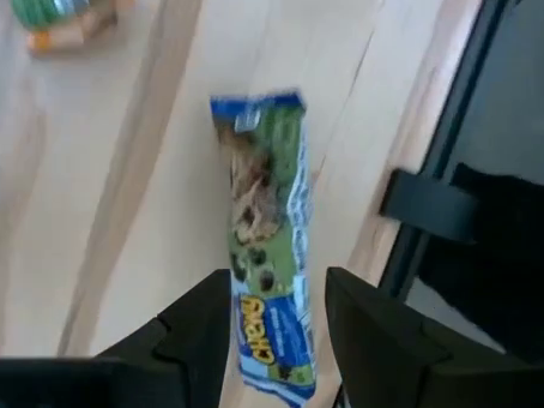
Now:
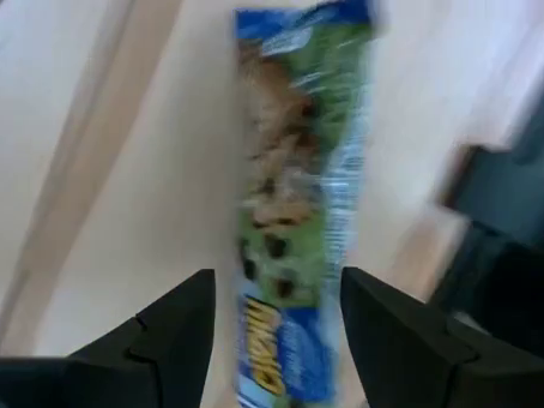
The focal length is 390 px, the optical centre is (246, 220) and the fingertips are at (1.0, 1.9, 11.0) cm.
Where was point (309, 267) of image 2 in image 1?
[282, 268]
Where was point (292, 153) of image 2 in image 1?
[259, 192]
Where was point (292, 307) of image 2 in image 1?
[273, 297]
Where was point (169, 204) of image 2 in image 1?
[180, 232]
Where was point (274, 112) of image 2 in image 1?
[243, 167]
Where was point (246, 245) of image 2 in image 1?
[235, 258]
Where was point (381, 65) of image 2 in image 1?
[313, 128]
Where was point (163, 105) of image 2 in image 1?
[170, 164]
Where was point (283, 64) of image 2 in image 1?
[245, 135]
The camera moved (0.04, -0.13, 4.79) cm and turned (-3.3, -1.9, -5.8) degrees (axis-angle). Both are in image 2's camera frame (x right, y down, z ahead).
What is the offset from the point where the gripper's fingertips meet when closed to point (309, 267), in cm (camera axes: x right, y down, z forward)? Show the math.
Match in image 1: (282, 268)
Lens distortion: small
Without the rotation = (282, 268) rotated by (3.3, 1.9, 5.8) degrees = (291, 250)
Parallax in x = 291 − 309 = -18 px
Pixels from centre = 291 − 246 = 45 px
Depth = (focal length × move right − pixels from centre × move ahead) / parallax = (390 × 0.04 − 45 × 4.79) / (-18) = (15.6 − 215.55) / (-18) = -199.95 / (-18) = 11.1 cm
Right of the camera = (x − centre x) × depth / focal length = (309 − 246) × 11.1 / 390 = 1.8 cm
Down from the camera = (y − centre y) × depth / focal length = (267 − 220) × 11.1 / 390 = 1.3 cm
Offset = (right, down, depth) − fingertips = (1.8, 1.3, 11.1) − (1.0, 1.9, 11.0) = (0.8, -0.6, 0.1) cm
Between the fingers? yes
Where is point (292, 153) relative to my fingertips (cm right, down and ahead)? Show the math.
Match in image 1: (259, 192)
Lens distortion: small
Without the rotation = (259, 192) rotated by (3.3, 1.9, 5.8) degrees = (276, 171)
Parallax in y = 171 − 153 = 18 px
Pixels from centre = 171 − 220 = -49 px
Depth = (focal length × move down − pixels from centre × move ahead) / parallax = (390 × (-0.13) − (-49) × 4.79) / 18 = (-50.7 − (-234.71)) / 18 = 184.01 / 18 = 10.2 cm
Right of the camera = (x − centre x) × depth / focal length = (292 − 246) × 10.2 / 390 = 1.2 cm
Down from the camera = (y − centre y) × depth / focal length = (153 − 220) × 10.2 / 390 = -1.8 cm
Offset = (right, down, depth) − fingertips = (1.2, -1.8, 10.2) − (1.0, 1.9, 11.0) = (0.2, -3.7, -0.8) cm
Between the fingers? no
